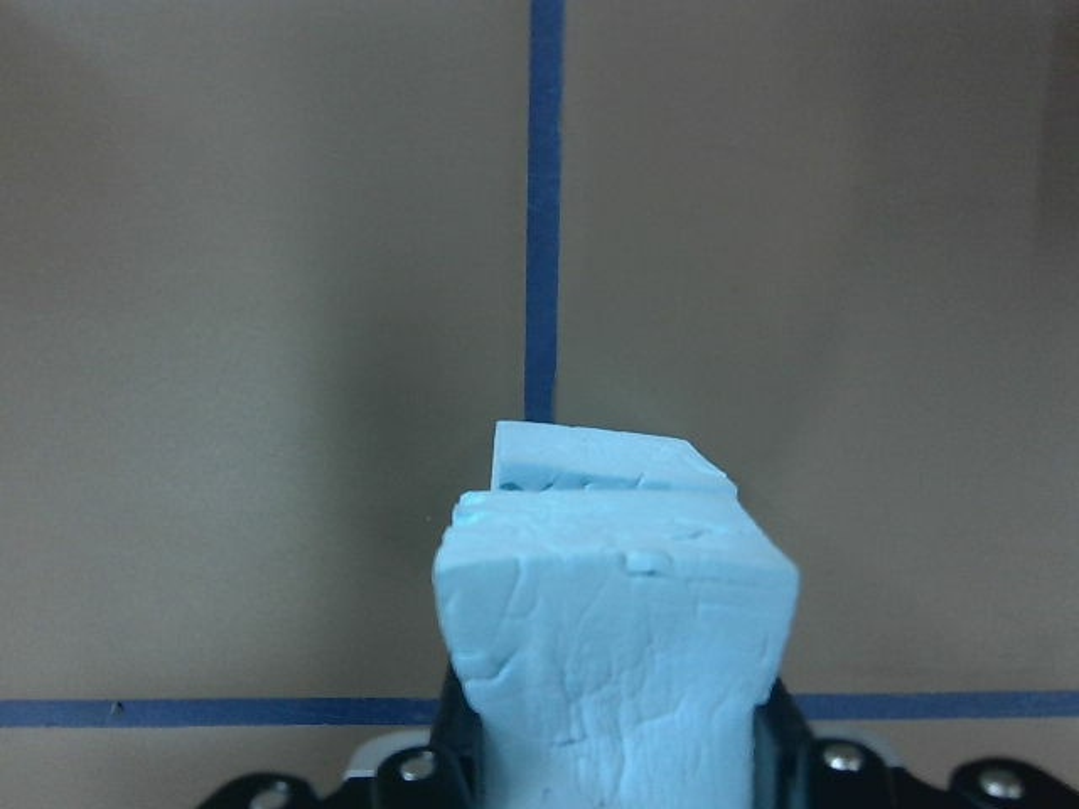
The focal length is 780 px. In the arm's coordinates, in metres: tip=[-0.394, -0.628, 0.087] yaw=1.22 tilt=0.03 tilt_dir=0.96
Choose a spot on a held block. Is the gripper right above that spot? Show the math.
Held block: pixel (616, 648)
Spot straight below the gripper: (604, 687)
Gap right in the picture ≈ 0.001 m
Gap up in the picture ≈ 0.015 m
Picture right, in the arm's axes = (cos(yaw), sin(yaw)) = (cos(1.22), sin(1.22)) = (0.344, 0.939)
Picture up, in the arm's axes = (-sin(yaw), cos(yaw)) = (-0.939, 0.344)
Move = gap right × picture right + gap up × picture up = 0.001 × (0.344, 0.939) + 0.015 × (-0.939, 0.344) = (-0.014, 0.006) m
New position = tip + move = (-0.394, -0.628) + (-0.014, 0.006) = (-0.408, -0.622) m
Length of the move = √((-0.014)² + 0.006²) = 0.015 m
Lined up (within 0.02 m)? 0.015 < 0.02, so yes
